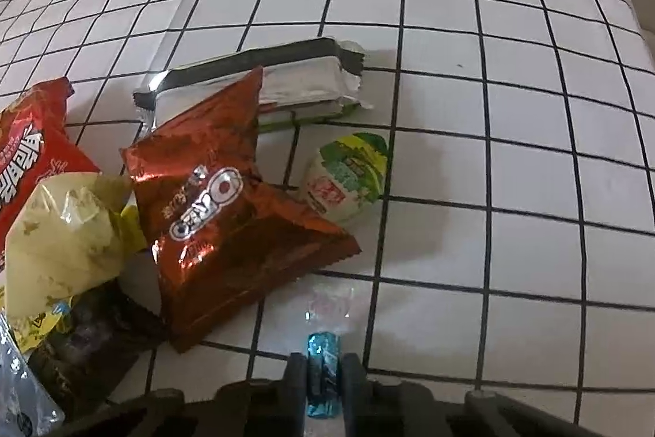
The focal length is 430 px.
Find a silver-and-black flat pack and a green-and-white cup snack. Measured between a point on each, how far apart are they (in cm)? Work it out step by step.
Silver-and-black flat pack: at (276, 85), depth: about 19.4 cm
Green-and-white cup snack: at (347, 179), depth: about 17.9 cm
Gap in the image plane: about 6.0 cm
Depth gap = 19.4 - 17.9 = 1.5 cm
Total distance = sqrt(gap in the image plane^2 + depth gap^2) = sqrt(6.0^2 + 1.5^2) = 6.2 cm
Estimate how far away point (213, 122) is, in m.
0.161
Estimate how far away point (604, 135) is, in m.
0.187
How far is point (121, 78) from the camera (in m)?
0.239
